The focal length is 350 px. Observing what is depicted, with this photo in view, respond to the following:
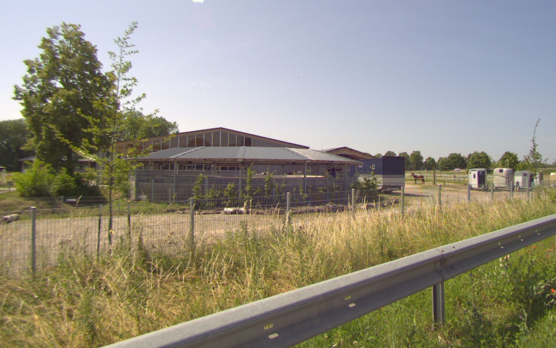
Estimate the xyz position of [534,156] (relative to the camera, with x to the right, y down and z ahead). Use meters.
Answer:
(16.61, -1.08, 22.17)

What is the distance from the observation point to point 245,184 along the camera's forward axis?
21064 mm

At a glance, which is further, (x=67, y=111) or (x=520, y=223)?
(x=67, y=111)

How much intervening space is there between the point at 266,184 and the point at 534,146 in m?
17.6

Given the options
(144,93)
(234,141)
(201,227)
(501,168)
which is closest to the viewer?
(144,93)

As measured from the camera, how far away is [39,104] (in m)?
33.0

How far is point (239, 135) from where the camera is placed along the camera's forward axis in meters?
52.3

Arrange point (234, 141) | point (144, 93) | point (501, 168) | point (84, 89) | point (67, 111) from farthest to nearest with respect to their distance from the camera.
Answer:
point (234, 141)
point (501, 168)
point (84, 89)
point (67, 111)
point (144, 93)

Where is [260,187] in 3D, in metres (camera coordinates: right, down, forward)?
(-1.02, 0.76, 21.18)

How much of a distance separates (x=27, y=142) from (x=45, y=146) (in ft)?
5.50

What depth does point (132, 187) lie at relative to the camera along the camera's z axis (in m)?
25.1

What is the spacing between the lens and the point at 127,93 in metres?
7.01

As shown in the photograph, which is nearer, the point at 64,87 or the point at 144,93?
the point at 144,93

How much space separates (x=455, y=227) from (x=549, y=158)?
58.2 ft

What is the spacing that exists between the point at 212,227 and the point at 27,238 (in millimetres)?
5852

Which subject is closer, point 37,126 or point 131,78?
point 131,78

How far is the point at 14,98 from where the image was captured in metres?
30.5

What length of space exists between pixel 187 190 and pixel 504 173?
133 feet

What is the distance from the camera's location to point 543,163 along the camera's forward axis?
21.7 m

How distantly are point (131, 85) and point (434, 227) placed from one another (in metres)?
8.26

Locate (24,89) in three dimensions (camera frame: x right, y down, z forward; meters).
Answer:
(-21.78, -6.99, 31.13)

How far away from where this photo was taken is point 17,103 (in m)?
31.0

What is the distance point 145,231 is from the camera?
1292 cm
